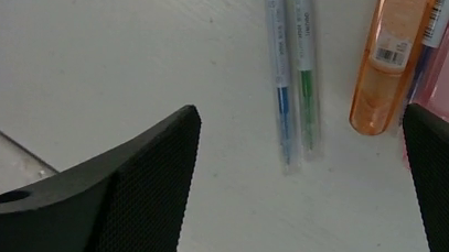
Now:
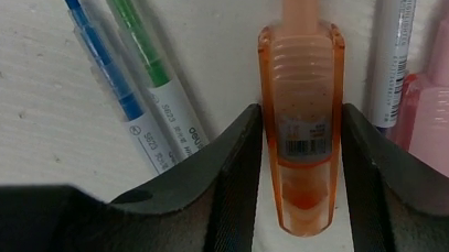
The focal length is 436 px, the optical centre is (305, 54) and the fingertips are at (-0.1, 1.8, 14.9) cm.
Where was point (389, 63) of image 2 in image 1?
out of view
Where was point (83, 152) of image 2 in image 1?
[230, 16]
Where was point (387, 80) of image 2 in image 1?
[438, 11]
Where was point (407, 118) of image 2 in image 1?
[447, 42]
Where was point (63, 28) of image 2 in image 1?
out of view
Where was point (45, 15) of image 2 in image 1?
out of view
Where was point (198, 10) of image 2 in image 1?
out of view
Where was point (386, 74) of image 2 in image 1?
[438, 6]
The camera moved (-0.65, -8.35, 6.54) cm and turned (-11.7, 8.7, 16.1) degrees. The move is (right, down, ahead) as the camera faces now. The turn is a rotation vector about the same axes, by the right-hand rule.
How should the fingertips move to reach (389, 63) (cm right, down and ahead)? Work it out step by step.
In image 1: out of view, so can't triangulate
Estimated depth ≈ 13.9 cm
Right of the camera = (x - centre x) * depth / focal length = (389 - 305) * 13.9 / 436 = 2.7 cm
Down from the camera = (y - centre y) * depth / focal length = (63 - 54) * 13.9 / 436 = 0.3 cm
Offset = (right, down, depth) - fingertips = (2.7, 0.3, 13.9) - (-0.1, 1.8, 14.9) = (2.8, -1.5, -1.0) cm
Between the fingers? maybe
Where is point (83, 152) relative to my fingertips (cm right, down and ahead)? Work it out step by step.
In image 1: (230, 16)
Lens distortion: small
Corrected for the turn = (230, 16) rotated by (11.7, -8.7, -16.1) degrees = (135, -45)
Disparity in y = -45 - 152 = -197 px
Pixels from centre = -45 - 54 = -99 px
Depth = (focal length * move down - pixels from centre * move ahead) / disparity = (436 * (-8.35) - (-99) * 6.54) / (-197) = (-3640.6 - (-647.46)) / (-197) = -2993.14 / (-197) = 15.2 cm
Right of the camera = (x - centre x) * depth / focal length = (83 - 305) * 15.2 / 436 = -7.7 cm
Down from the camera = (y - centre y) * depth / focal length = (152 - 54) * 15.2 / 436 = 3.4 cm
Offset = (right, down, depth) - fingertips = (-7.7, 3.4, 15.2) - (-0.1, 1.8, 14.9) = (-7.6, 1.6, 0.3) cm
Between the fingers? no
